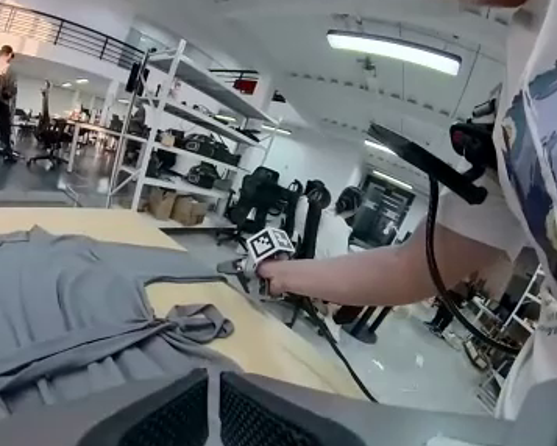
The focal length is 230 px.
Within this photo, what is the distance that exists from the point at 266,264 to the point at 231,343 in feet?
0.64

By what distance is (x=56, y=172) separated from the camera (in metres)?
2.29

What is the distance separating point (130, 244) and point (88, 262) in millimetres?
174

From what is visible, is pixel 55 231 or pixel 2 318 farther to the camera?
pixel 55 231

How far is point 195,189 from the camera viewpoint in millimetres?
2648

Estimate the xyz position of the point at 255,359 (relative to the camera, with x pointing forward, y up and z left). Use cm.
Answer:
(38.4, -24.6, 3.2)

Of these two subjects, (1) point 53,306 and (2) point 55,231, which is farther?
(2) point 55,231

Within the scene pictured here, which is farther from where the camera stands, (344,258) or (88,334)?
(344,258)

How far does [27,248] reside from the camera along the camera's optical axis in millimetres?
308

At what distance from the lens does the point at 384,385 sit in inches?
70.05

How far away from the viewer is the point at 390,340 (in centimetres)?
262.3

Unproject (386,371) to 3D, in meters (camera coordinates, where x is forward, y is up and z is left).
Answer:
(1.988, -1.344, -1.096)

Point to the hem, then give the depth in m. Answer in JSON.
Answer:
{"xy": [155, 364], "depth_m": 0.259}

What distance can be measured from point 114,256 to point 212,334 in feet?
1.00

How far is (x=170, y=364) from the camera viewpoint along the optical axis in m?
0.28

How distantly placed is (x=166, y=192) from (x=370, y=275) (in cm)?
245.2

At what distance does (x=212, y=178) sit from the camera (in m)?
3.04

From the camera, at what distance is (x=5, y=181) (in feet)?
4.75
